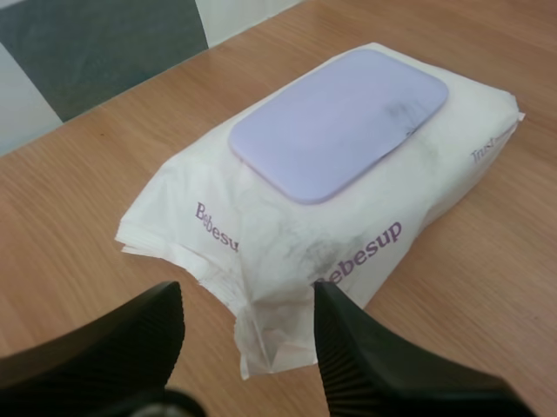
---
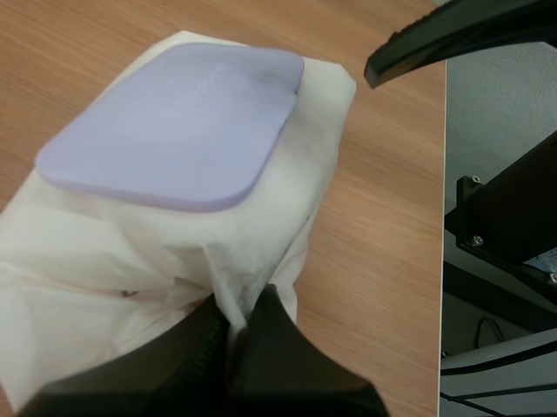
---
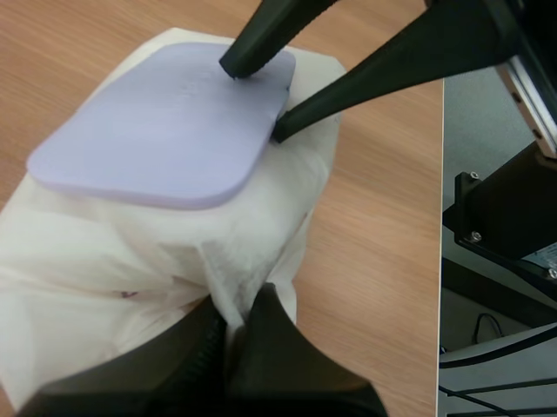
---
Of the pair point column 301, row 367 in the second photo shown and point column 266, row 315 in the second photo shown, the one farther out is point column 266, row 315 in the second photo shown.
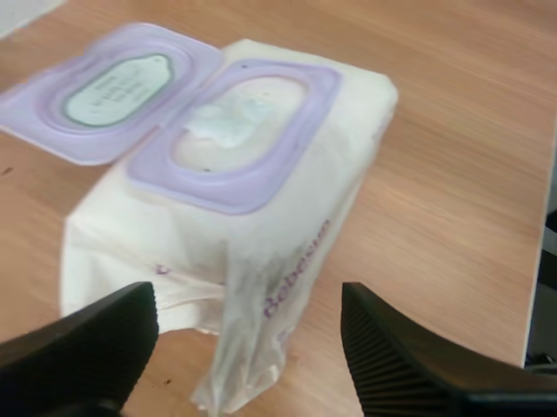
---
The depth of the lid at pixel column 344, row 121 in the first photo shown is 7 inches.
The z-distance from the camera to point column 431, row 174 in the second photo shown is 12 inches.
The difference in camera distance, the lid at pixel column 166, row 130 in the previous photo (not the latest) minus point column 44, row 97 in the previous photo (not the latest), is -4 inches.
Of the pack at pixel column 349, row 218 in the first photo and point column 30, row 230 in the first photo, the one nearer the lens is the pack at pixel column 349, row 218 in the first photo.
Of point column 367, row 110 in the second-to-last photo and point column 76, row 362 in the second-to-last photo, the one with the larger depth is point column 367, row 110 in the second-to-last photo.
